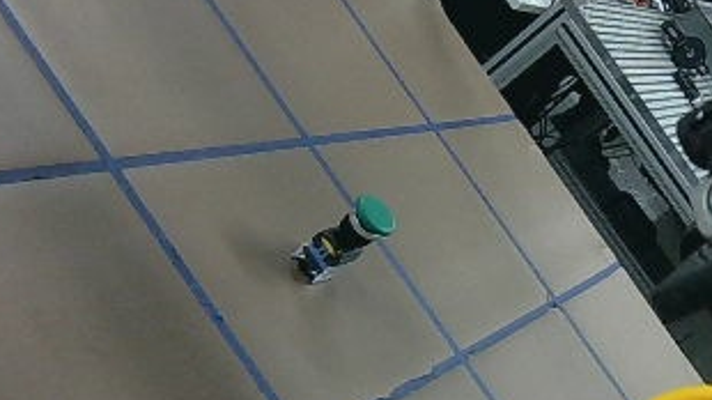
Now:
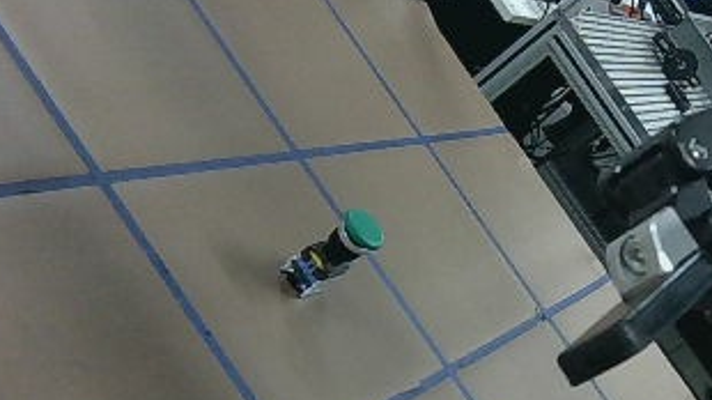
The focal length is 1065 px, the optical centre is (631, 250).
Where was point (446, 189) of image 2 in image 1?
[456, 176]
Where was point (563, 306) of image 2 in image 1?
[575, 293]
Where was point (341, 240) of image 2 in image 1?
[352, 226]
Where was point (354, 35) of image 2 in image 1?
[363, 22]
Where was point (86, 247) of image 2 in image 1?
[97, 232]
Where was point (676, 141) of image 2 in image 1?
moved
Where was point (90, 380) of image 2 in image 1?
[103, 365]
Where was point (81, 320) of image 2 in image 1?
[93, 306]
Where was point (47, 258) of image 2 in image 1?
[58, 244]
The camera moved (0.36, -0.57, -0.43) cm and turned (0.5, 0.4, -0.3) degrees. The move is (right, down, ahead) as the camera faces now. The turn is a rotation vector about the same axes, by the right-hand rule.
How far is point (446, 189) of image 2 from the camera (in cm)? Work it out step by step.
In image 1: (456, 176)
Lens distortion: small
Without the rotation = (456, 176) rotated by (-0.5, -0.4, 0.3) degrees = (449, 184)
Parallax in y = 184 - 189 = -5 px, too small to triangulate
Depth ≈ 116.6 cm
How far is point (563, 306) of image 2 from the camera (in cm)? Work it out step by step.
In image 1: (575, 293)
Lens distortion: small
Without the rotation = (575, 293) rotated by (-0.5, -0.4, 0.3) degrees = (567, 302)
Parallax in x = 567 - 563 = 4 px, too small to triangulate
Depth ≈ 123.6 cm
